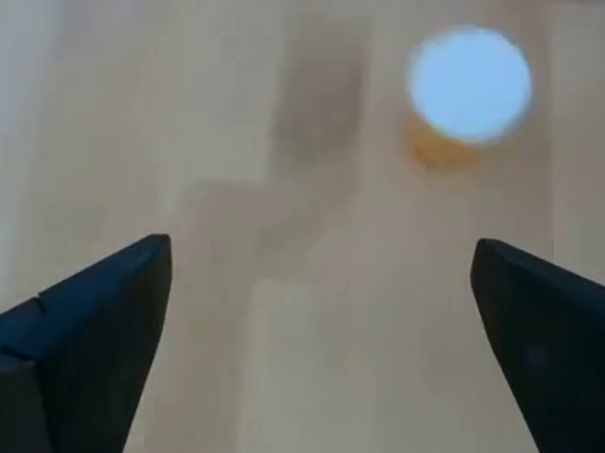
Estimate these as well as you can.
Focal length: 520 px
In reality, the white cap located at (469, 66) is 44 mm wide.
The camera is separated from the white cap located at (469, 66) by 199 mm.
